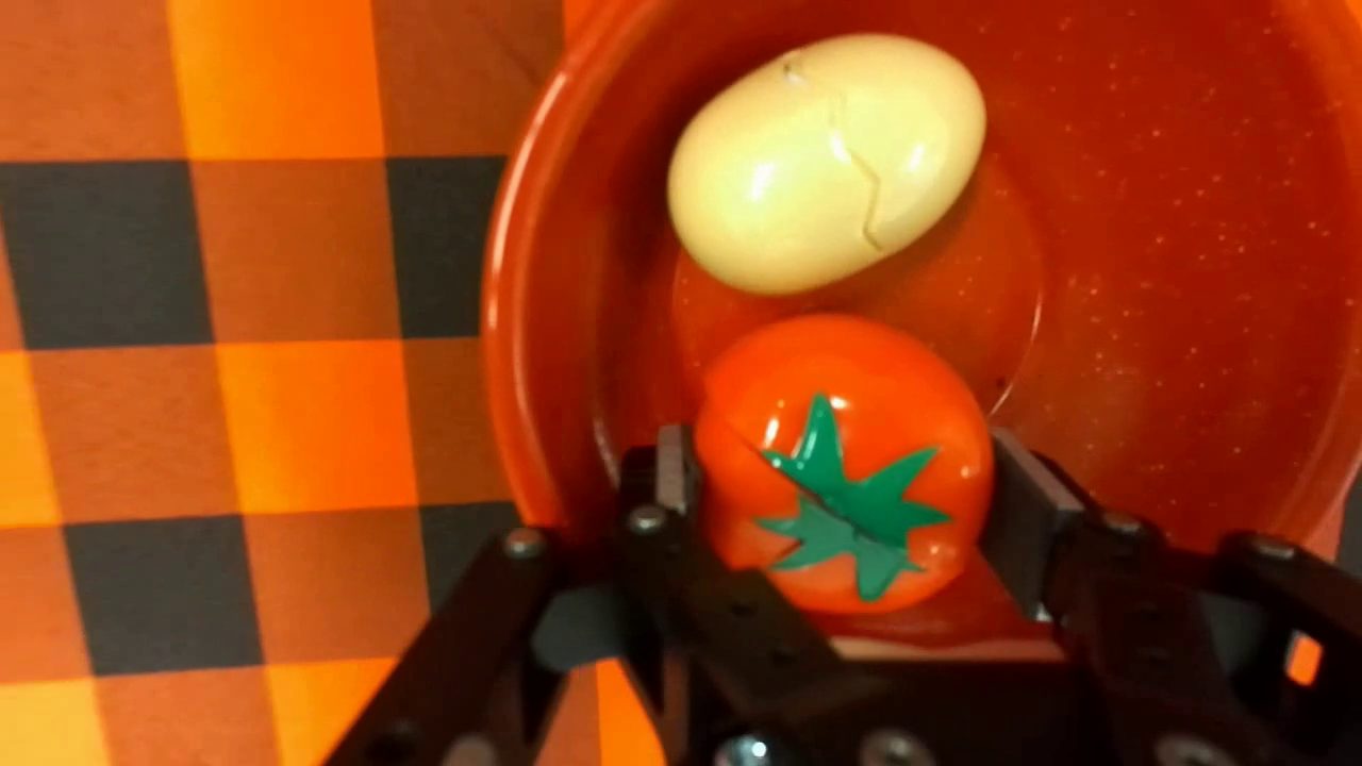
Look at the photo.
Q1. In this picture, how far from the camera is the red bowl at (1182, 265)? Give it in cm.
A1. Relative to the camera, the red bowl at (1182, 265) sits at a depth of 16.1 cm.

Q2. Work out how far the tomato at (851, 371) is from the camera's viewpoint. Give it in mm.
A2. The estimated depth of the tomato at (851, 371) from the camera is 143 mm.

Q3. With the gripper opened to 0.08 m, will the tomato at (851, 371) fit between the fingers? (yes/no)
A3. Yes.

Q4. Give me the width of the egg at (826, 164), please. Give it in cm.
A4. Measured across, the egg at (826, 164) comes to 4.3 cm.

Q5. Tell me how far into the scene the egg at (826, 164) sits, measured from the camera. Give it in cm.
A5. The egg at (826, 164) sits 14.0 cm from the camera.

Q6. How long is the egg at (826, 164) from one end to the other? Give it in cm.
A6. The length of the egg at (826, 164) is about 6.1 cm.

